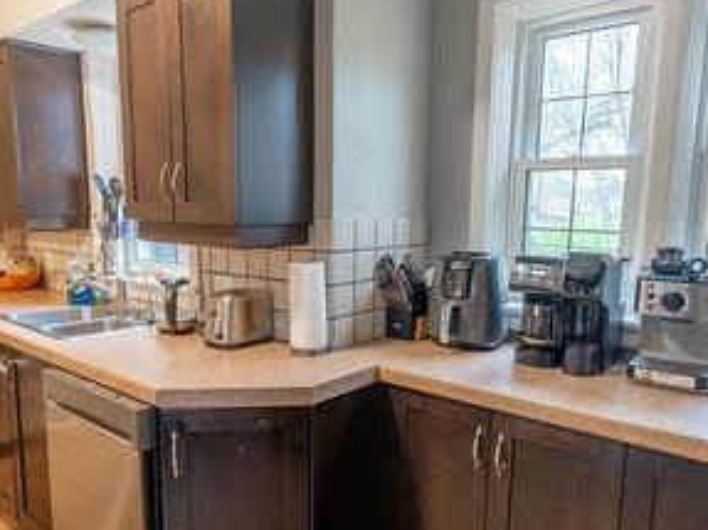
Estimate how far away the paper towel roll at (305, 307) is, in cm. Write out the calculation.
Edges: (306, 261), (308, 354)
Actual span ≈ 30.9 cm
Span in the image = sqrt((308 - 306)^2 + (354 - 261)^2) = 93 px
Focal length ≈ 570 px
Distance = focal length * actual span / span in the image = 570 * 30.9 / 93 = 189.4 cm
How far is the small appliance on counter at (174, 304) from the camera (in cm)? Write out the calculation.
Edges: (177, 275), (177, 334)
Actual span ≈ 23.3 cm
Span in the image = 334 - 275 = 59 px
Distance = focal length * actual span / span in the image = 570 * 23.3 / 59 = 225.1 cm
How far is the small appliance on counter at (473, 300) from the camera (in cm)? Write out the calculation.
Edges: (468, 250), (468, 349)
Actual span ≈ 34.1 cm
Span in the image = 349 - 250 = 99 px
Distance = focal length * actual span / span in the image = 570 * 34.1 / 99 = 196.3 cm
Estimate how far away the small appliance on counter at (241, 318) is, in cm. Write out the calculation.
Edges: (201, 318), (274, 318)
Actual span ≈ 25.9 cm
Span in the image = 274 - 201 = 73 px
Distance = focal length * actual span / span in the image = 570 * 25.9 / 73 = 202.2 cm
